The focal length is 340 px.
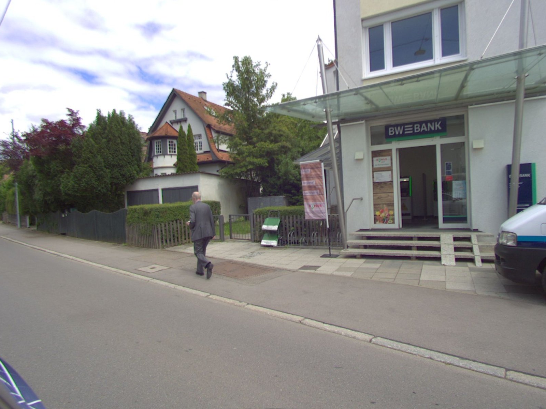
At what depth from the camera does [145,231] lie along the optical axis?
1125cm

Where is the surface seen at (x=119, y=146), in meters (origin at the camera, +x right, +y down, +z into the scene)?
(-7.69, -2.84, 17.24)

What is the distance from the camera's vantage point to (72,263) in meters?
9.62

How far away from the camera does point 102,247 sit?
12.1 meters

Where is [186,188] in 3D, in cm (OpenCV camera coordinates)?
(-427, -75, 1696)

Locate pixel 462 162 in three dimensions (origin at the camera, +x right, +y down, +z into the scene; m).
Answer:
(5.61, -1.22, 10.00)

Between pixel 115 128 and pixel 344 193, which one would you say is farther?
pixel 115 128

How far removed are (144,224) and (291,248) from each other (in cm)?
521

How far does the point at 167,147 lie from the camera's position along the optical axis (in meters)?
27.7

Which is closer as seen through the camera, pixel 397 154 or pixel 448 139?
pixel 448 139

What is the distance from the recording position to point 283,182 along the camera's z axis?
18.1 m

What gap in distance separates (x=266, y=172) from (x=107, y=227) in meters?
8.19

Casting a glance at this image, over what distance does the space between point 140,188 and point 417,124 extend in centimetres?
1457

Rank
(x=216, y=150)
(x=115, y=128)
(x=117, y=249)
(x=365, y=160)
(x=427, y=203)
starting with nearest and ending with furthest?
(x=365, y=160) → (x=117, y=249) → (x=427, y=203) → (x=115, y=128) → (x=216, y=150)

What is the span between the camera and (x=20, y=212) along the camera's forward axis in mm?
26053

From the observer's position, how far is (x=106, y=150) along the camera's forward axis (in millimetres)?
17153

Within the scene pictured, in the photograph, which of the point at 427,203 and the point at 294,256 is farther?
the point at 427,203

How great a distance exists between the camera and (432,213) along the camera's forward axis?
42.7ft

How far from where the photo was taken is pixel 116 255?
1021cm

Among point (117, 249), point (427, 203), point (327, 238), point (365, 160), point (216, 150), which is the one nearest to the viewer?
point (365, 160)

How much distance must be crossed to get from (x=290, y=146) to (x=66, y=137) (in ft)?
36.1

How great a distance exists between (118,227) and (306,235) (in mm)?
7502

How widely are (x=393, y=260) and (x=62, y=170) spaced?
16.0 m
